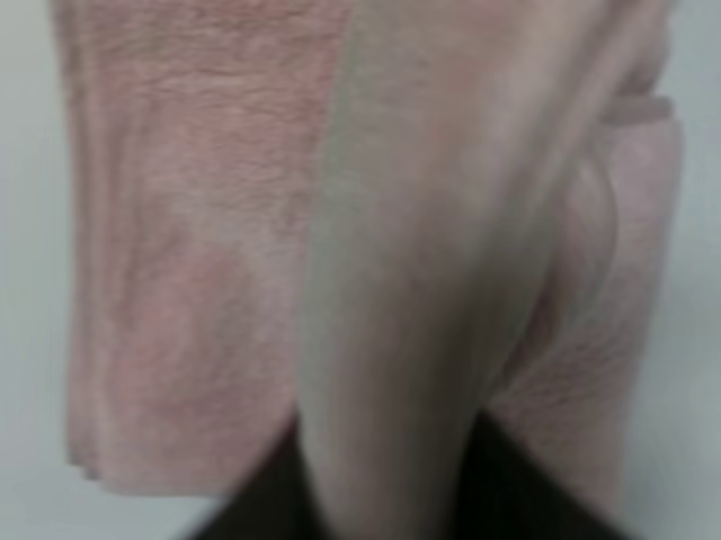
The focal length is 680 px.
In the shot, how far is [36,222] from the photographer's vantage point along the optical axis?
20.9cm

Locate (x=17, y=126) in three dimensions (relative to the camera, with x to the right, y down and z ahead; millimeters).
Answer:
(-100, -42, 201)

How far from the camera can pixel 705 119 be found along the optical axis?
0.244 metres

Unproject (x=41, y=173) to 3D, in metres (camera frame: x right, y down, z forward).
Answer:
(-0.095, -0.029, 0.205)

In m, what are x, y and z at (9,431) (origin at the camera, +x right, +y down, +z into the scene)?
(-0.117, 0.053, 0.229)

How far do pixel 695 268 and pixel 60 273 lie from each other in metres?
0.225

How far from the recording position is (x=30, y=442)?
23.0 centimetres

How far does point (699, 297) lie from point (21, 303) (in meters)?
0.241

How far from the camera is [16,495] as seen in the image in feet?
0.776

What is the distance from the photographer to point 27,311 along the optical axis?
21.6cm

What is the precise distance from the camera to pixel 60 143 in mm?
204

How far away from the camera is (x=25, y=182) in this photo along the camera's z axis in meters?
0.206

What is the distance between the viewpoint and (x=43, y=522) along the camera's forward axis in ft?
0.791

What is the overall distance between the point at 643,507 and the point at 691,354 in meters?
0.070

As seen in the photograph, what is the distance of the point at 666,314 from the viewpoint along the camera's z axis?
26.6 cm
